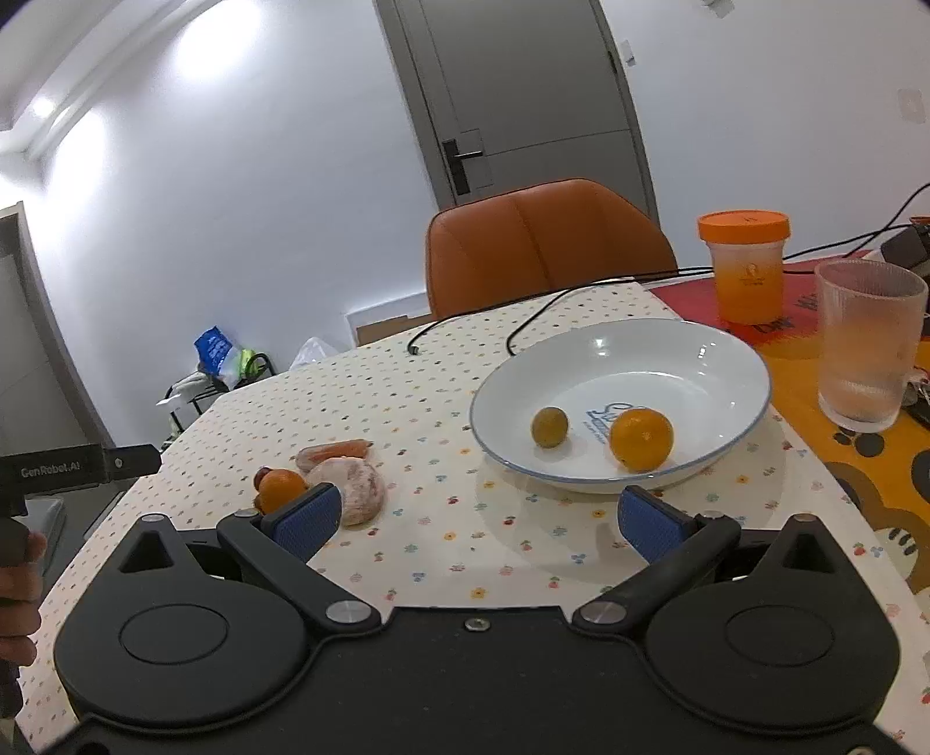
Sweeping the frosted plastic cup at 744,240 closer to the small yellow-green round fruit at 550,423: fingers go on which side of the frosted plastic cup, right or left, in the camera view?

Right

Which of the orange at 640,434 or the frosted plastic cup could the wrist camera touch with a longer straight move?

The frosted plastic cup

If the picture were reflected across its vertical centre line, is the small yellow-green round fruit at 550,423 then to the left or right of the frosted plastic cup?

Right

For which would a laser rangefinder at the camera measure a shorter light flight time: the frosted plastic cup or the orange at 640,434?

The orange

Which side of the frame, right or left, holds the orange at 640,434?

Right

